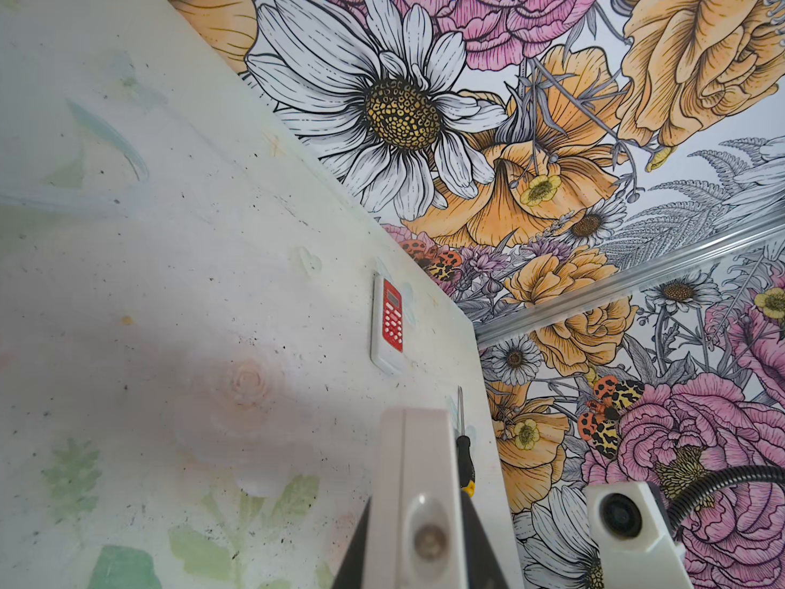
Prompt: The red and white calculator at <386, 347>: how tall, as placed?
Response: approximately 19 mm

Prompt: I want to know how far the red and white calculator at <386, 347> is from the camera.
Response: approximately 450 mm

